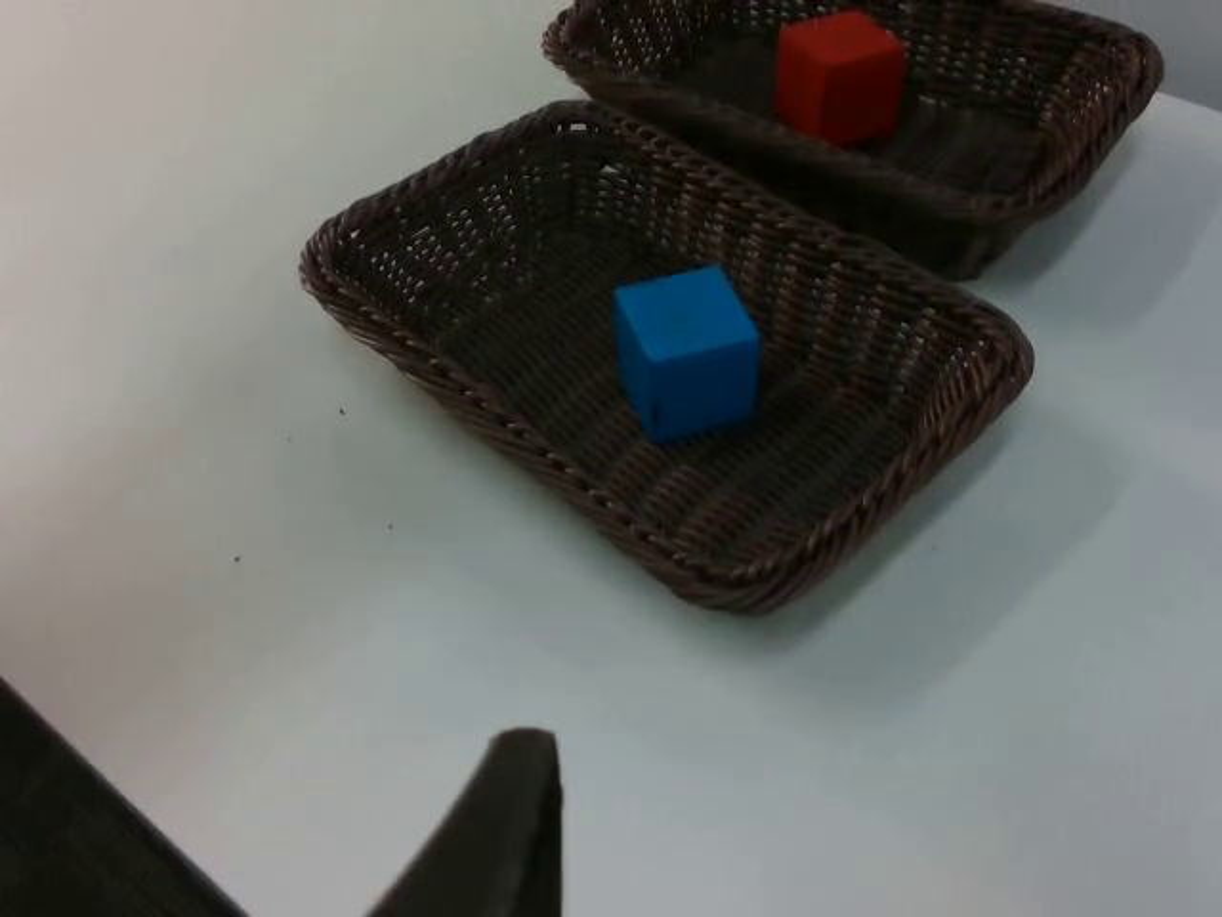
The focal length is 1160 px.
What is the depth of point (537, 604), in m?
0.475
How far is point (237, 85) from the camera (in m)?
0.749
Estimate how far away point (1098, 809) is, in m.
0.409
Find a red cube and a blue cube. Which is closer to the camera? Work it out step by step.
Red cube: at (842, 62), depth ≈ 60.2 cm
Blue cube: at (684, 329), depth ≈ 48.4 cm
Depths: 48.4 < 60.2
Closer to the camera: blue cube
